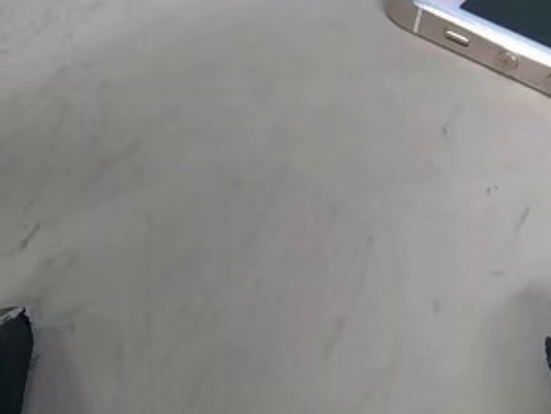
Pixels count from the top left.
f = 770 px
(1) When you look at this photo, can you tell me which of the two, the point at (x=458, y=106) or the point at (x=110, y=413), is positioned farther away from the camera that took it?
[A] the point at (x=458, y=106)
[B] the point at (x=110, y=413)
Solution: [A]
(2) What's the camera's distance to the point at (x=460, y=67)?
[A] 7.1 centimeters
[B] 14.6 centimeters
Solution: [B]
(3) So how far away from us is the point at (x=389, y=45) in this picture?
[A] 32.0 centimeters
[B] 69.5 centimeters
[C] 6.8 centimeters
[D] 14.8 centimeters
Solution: [D]
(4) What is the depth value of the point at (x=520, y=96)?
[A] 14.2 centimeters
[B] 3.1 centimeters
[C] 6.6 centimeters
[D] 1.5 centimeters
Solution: [A]
